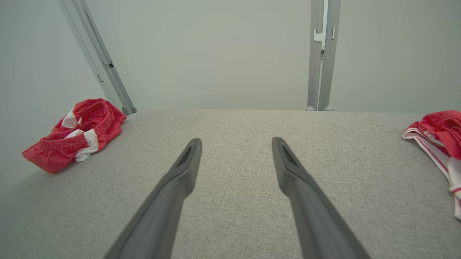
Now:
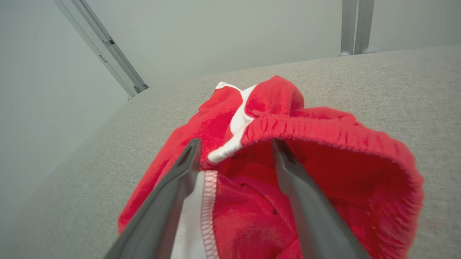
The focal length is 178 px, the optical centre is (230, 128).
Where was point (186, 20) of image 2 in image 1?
[184, 61]
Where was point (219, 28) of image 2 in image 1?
[211, 72]
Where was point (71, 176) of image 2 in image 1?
[52, 181]
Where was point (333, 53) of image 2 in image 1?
[300, 107]
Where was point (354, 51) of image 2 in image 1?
[317, 107]
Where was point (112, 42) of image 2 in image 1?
[111, 65]
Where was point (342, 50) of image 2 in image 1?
[308, 105]
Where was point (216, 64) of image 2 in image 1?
[204, 101]
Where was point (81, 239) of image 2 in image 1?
[58, 236]
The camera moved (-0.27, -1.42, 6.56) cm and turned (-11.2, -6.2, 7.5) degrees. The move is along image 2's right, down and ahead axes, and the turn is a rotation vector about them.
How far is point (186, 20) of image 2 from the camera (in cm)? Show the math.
Match in image 1: (184, 61)
Lens distortion: small
With the camera's turn undone = (184, 61) rotated by (11.2, 6.2, -7.5) degrees = (189, 26)
Disparity in y = 26 - 20 = 6 px, too small to triangulate
Depth by eye ~ 65.5 cm
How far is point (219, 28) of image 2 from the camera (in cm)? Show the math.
Match in image 1: (211, 72)
Lens distortion: small
With the camera's turn undone = (211, 72) rotated by (11.2, 6.2, -7.5) degrees = (219, 33)
Disparity in y = 33 - 28 = 5 px, too small to triangulate
Depth by eye ~ 63.0 cm
